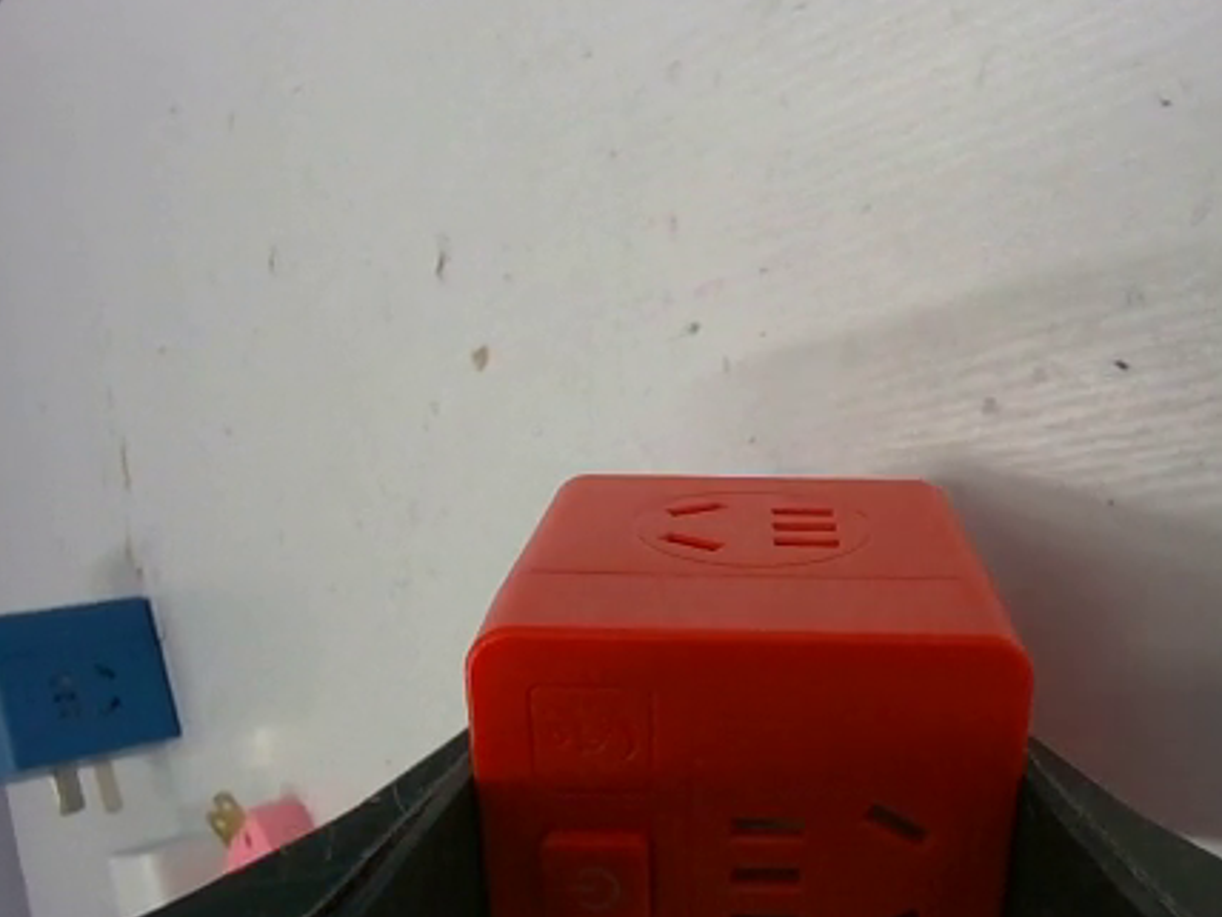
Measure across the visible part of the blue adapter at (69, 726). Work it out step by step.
Physical size ≈ 7.9 cm
Edge pixels: (55, 608), (79, 806)
Size in pixels = √((79 − 55)² + (806 − 608)²) = 199 px
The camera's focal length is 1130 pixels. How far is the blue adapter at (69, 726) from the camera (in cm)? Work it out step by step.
Distance = focal length × physical size / size in pixels = 1130 × 7.9 / 199 = 44.9 cm
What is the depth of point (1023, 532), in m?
0.171
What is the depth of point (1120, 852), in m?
0.098
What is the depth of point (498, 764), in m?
0.118
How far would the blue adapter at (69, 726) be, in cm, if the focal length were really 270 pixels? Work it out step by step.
Distance = focal length × physical size / size in pixels = 270 × 7.9 / 199 = 10.7 cm
